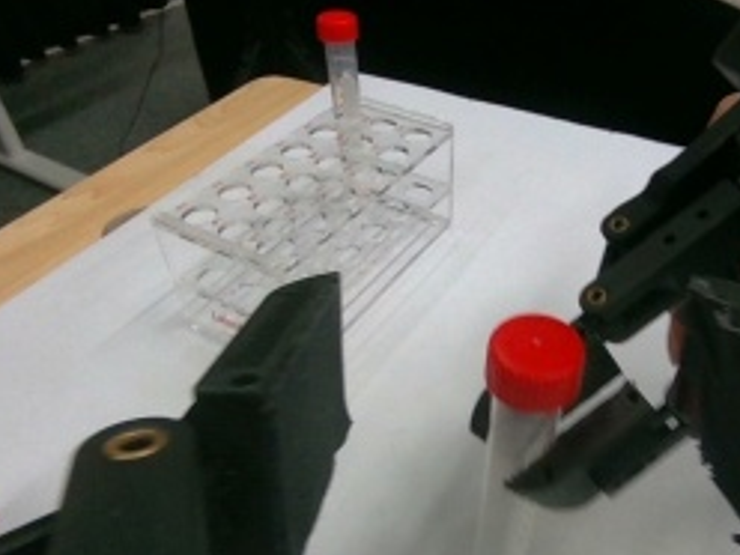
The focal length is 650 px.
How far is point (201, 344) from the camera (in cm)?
34.7
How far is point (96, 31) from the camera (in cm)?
217.2
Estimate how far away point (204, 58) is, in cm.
142.2
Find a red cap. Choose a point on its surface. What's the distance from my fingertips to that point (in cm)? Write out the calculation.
Where the fingertips would meet: pixel (508, 345), depth ≈ 11.4 cm
Red cap: pixel (535, 368), depth ≈ 13.5 cm
Forward = object depth - fingertip depth = 13.5 - 11.4 = 2.1 cm
Right of the fingertips ≈ 0.7 cm
Down from the fingertips ≈ 0.6 cm
Total distance = √(forward² + right² + down²) = √(2.1² + 0.7² + 0.6²) = 2.3 cm
